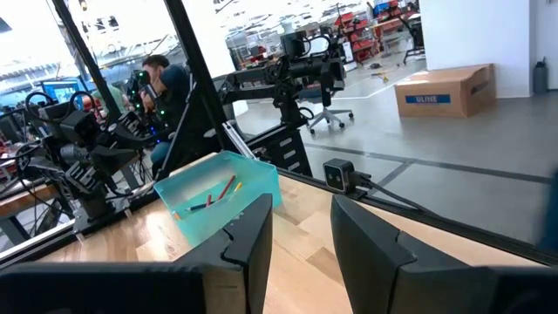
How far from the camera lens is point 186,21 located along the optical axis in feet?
2.295

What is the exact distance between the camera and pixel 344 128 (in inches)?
139.73

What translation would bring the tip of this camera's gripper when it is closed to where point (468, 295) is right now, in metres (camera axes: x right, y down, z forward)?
(0.017, 0.001, -0.069)

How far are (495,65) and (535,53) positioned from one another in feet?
1.001

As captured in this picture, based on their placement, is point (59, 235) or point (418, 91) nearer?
point (59, 235)

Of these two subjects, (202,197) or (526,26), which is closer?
(202,197)

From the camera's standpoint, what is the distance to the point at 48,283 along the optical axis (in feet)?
0.111

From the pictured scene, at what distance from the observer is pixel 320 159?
2.925m

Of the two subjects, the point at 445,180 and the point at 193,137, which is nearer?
the point at 193,137

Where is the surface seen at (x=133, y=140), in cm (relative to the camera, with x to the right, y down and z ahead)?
(-30.4, -3.8, 57.9)

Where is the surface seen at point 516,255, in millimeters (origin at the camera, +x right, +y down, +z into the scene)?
(229, 94, 271)

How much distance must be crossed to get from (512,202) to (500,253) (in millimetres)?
1648

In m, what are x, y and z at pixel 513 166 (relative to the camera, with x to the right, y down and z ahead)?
(1.521, 0.044, 1.829)

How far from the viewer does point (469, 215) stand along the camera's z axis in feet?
5.092

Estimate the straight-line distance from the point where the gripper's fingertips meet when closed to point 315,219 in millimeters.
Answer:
333

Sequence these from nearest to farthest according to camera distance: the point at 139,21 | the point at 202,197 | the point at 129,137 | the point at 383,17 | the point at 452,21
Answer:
the point at 129,137
the point at 202,197
the point at 452,21
the point at 139,21
the point at 383,17

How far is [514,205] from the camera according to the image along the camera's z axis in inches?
59.71

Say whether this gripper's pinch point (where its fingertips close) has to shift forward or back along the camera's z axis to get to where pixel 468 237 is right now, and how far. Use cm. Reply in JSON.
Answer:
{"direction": "forward", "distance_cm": 19.8}

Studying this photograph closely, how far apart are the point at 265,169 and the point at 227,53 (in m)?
4.648

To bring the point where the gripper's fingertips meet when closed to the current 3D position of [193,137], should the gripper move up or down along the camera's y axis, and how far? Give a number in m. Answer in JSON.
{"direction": "up", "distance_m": 0.081}

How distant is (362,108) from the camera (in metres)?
4.088

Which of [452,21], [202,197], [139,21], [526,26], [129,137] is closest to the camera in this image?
[129,137]

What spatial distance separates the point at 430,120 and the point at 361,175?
114.67 inches

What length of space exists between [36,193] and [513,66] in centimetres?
392.1

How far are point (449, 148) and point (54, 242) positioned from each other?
8.275ft

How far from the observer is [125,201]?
27.48 inches

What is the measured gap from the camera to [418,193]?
187.7 centimetres
